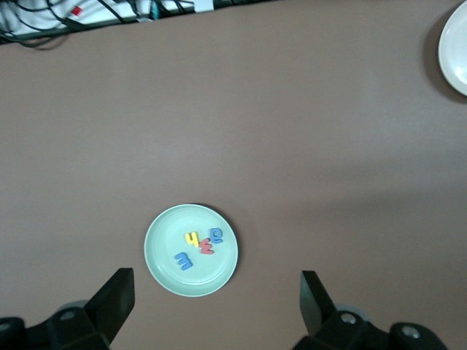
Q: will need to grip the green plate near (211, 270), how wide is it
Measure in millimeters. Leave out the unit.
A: 198
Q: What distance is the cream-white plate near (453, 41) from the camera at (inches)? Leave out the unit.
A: 21
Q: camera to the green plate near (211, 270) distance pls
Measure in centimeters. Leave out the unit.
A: 61
